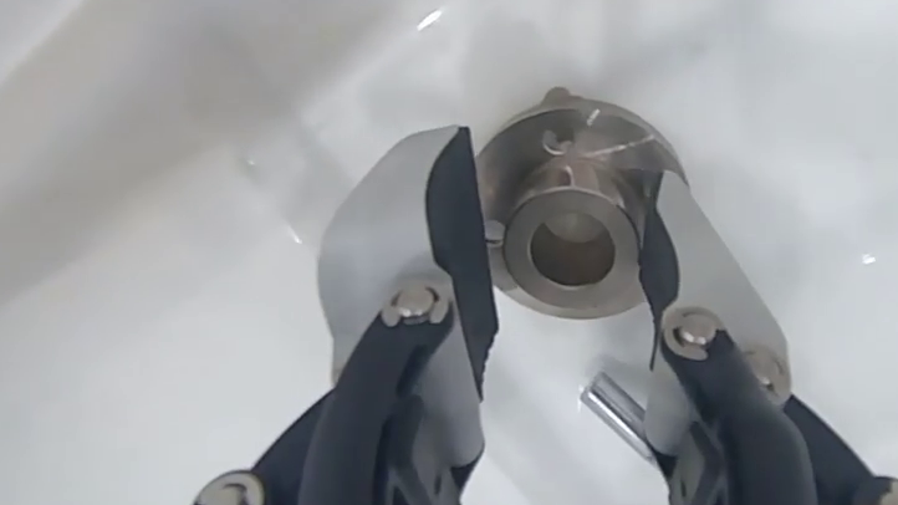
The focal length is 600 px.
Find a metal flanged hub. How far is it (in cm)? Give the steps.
Pixel: (562, 171)
Edges: (533, 307), (602, 102)
Span in pixels = √((602 − 533)² + (307 − 102)²) = 216 px
Real span ≈ 4.7 cm
Depth = focal length × real span / span in pixels = 600 × 4.7 / 216 = 13.1 cm
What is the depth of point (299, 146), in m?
0.14
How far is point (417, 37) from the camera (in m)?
0.13
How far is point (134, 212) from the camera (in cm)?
15.3
